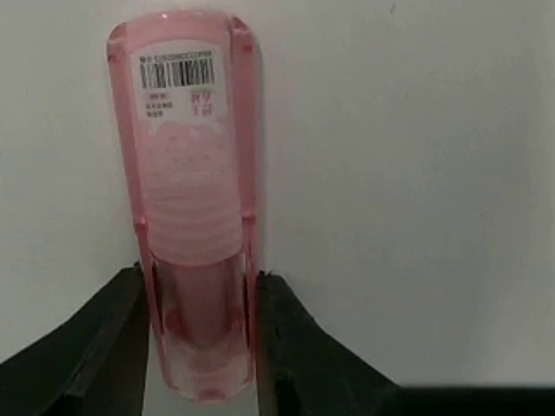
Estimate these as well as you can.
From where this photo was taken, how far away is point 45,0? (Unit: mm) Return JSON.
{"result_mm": 128}
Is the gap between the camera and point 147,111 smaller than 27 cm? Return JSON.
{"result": true}
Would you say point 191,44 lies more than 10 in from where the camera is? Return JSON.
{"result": false}
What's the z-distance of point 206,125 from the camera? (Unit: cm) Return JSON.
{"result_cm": 12.7}
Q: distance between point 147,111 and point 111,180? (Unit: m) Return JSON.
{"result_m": 0.022}
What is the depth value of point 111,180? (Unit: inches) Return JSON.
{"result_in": 5.6}
